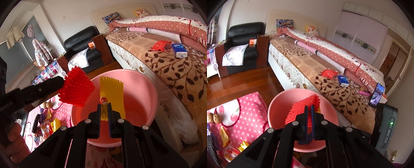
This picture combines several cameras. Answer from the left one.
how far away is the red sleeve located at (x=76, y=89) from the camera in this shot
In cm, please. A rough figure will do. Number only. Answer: 12
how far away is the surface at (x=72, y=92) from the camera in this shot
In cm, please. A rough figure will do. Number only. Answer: 12
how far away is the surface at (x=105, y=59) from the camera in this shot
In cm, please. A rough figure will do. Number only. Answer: 133
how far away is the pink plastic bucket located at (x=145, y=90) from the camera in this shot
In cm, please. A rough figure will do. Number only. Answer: 20
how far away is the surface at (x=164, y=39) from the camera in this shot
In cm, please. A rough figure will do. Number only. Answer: 30
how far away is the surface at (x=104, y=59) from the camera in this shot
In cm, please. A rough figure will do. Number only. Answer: 133
